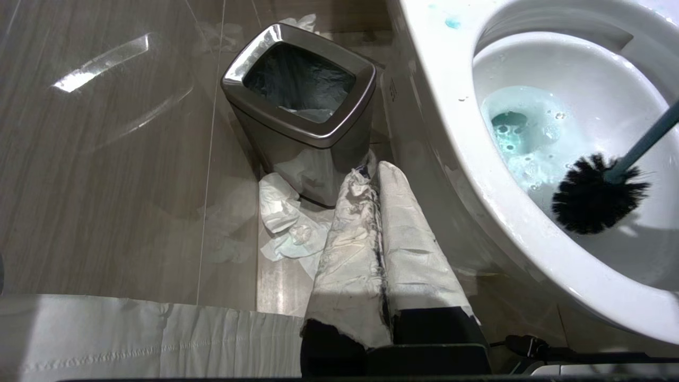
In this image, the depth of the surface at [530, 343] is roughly 555 millimeters.
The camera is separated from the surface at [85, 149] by 298 millimeters.
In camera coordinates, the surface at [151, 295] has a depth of 372 millimeters.
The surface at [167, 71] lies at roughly 441 millimeters from the camera.
